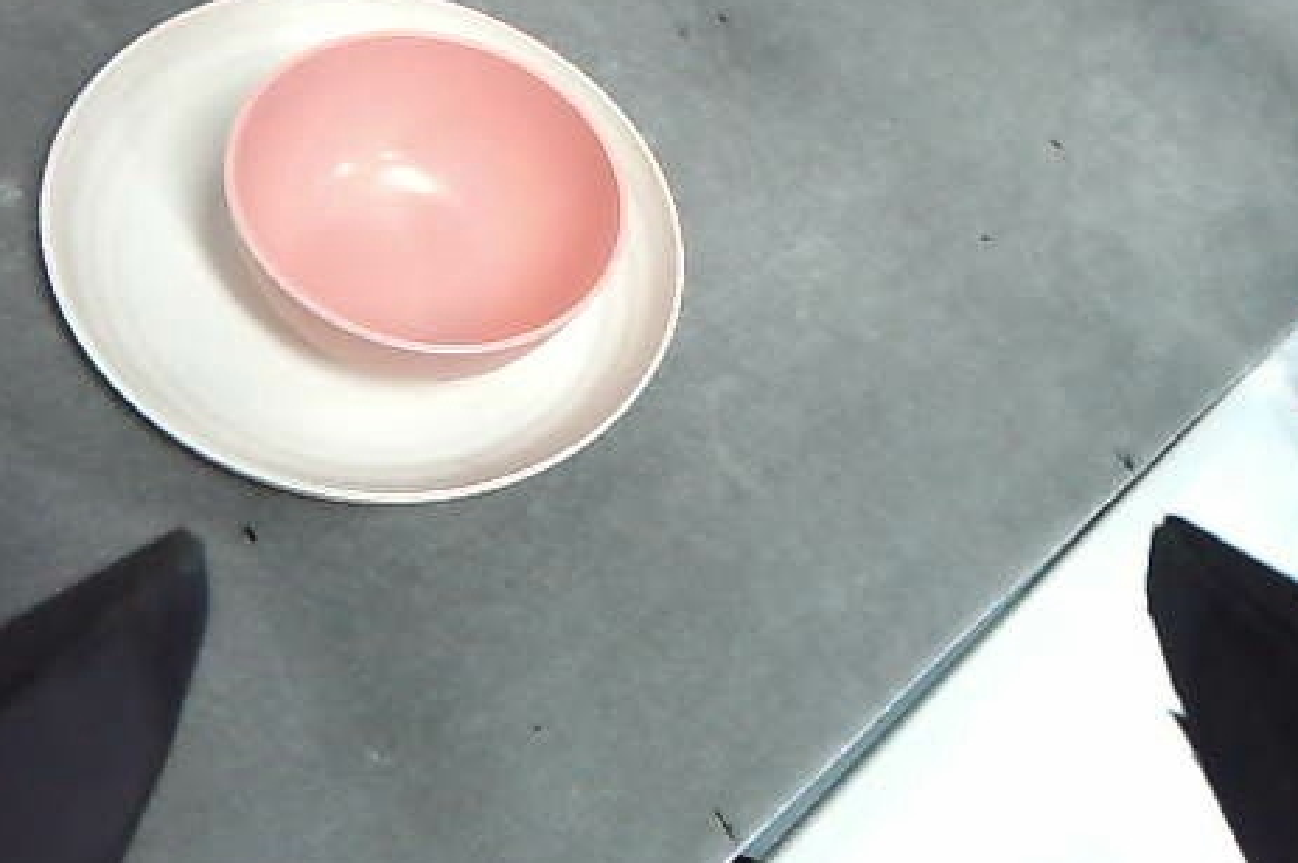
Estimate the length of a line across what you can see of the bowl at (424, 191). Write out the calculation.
True size ≈ 12.5 cm
Edges: (228, 191), (618, 191)
Apparent size = 618 - 228 = 390 px
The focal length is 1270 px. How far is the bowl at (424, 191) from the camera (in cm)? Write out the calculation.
Distance = focal length × true size / apparent size = 1270 × 12.5 / 390 = 40.7 cm
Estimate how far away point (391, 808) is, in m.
0.339
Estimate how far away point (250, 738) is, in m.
0.337
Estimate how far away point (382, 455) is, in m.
0.390
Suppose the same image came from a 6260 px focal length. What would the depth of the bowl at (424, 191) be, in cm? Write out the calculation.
Distance = focal length × true size / apparent size = 6260 × 12.5 / 390 = 200.6 cm
